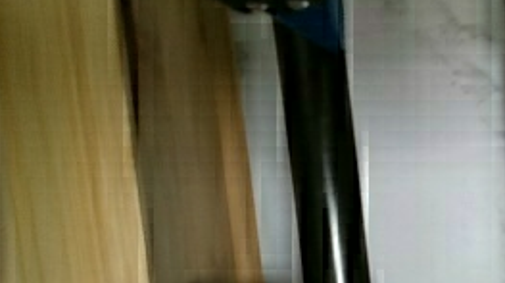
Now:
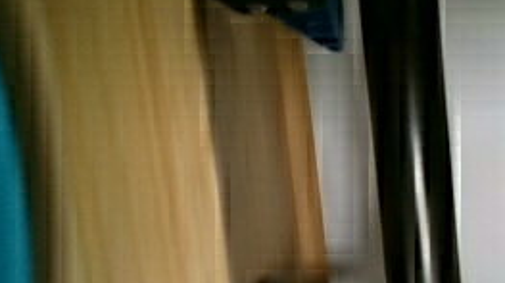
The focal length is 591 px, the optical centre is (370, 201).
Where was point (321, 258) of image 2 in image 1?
[257, 276]
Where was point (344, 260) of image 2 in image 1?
[280, 278]
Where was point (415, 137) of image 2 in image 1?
[324, 153]
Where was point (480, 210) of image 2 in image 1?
[405, 230]
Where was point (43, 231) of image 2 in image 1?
out of view
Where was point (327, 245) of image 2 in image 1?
[263, 264]
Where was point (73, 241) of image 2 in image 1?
[11, 236]
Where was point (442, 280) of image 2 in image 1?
[350, 278]
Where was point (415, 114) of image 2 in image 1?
[324, 133]
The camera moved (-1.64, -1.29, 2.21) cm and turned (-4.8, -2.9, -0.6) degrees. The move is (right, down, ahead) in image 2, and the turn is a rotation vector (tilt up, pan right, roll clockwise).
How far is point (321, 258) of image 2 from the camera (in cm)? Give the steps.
Same point in image 1: (257, 276)
Lens distortion: small
With the camera's turn undone = (257, 276) rotated by (4.8, 2.9, 0.6) degrees = (288, 225)
Parallax in x = 288 - 321 = -33 px
Pixels from centre = 288 - 370 = -82 px
Depth = (focal length * move right - pixels from centre * move ahead) / parallax = (591 * (-1.64) - (-82) * 2.21) / (-33) = (-969.24 - (-181.22)) / (-33) = -788.02 / (-33) = 23.9 cm
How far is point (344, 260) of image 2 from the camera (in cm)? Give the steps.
Same point in image 1: (280, 278)
Lens distortion: small
With the camera's turn undone = (280, 278) rotated by (4.8, 2.9, 0.6) degrees = (310, 227)
Parallax in x = 310 - 344 = -34 px
Pixels from centre = 310 - 370 = -60 px
Depth = (focal length * move right - pixels from centre * move ahead) / parallax = (591 * (-1.64) - (-60) * 2.21) / (-34) = (-969.24 - (-132.6)) / (-34) = -836.64 / (-34) = 24.6 cm
